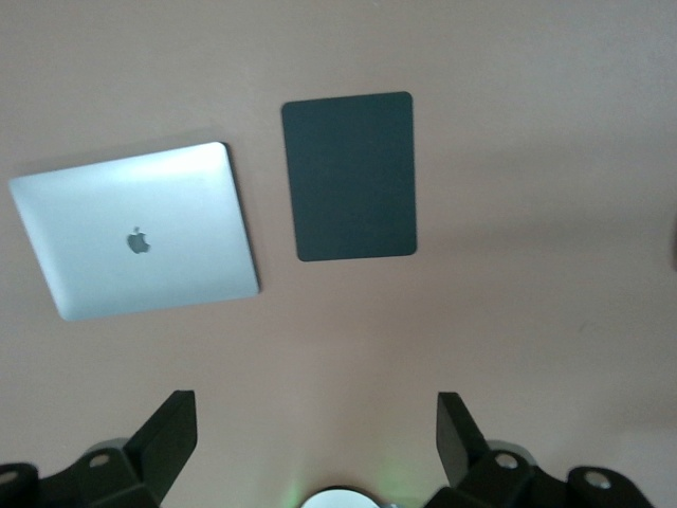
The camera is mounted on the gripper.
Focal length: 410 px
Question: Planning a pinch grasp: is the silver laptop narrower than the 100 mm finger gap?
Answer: No.

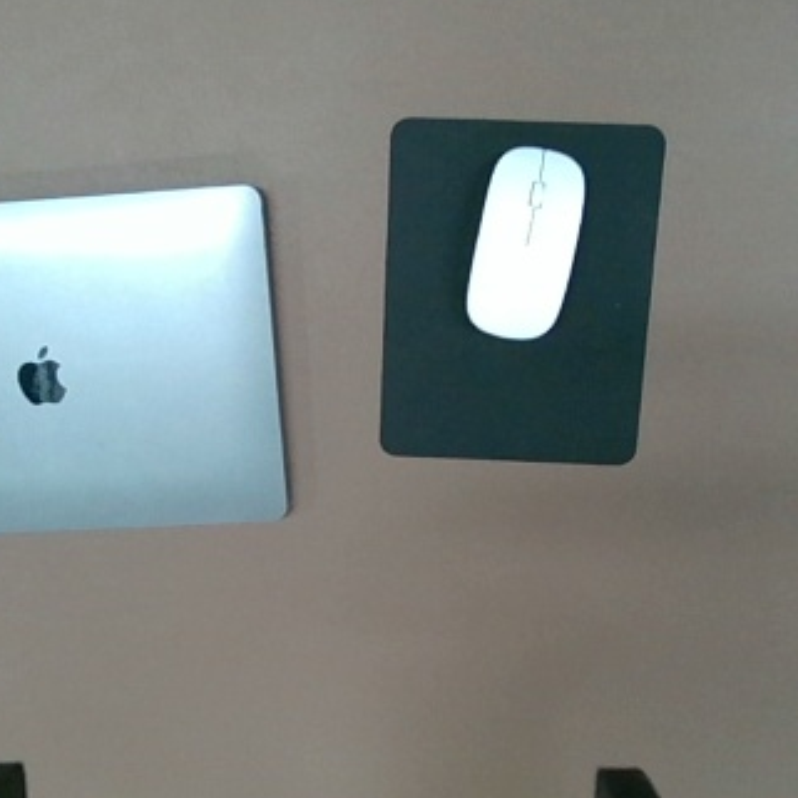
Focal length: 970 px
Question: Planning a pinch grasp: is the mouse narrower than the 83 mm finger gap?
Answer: Yes.

